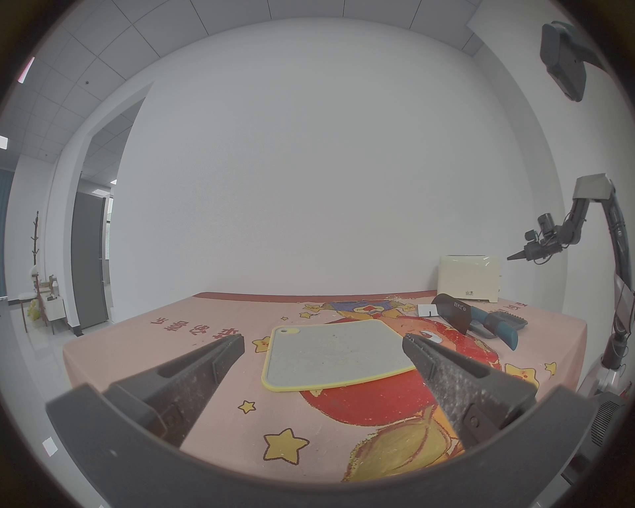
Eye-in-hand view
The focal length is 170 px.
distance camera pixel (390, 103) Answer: It's 64.5 centimeters away.
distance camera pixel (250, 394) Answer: It's 16.7 centimeters away.
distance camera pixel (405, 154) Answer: It's 66.7 centimeters away.
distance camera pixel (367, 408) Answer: It's 14.7 centimeters away.
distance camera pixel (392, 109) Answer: It's 64.9 centimeters away.
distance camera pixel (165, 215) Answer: It's 67.2 centimeters away.
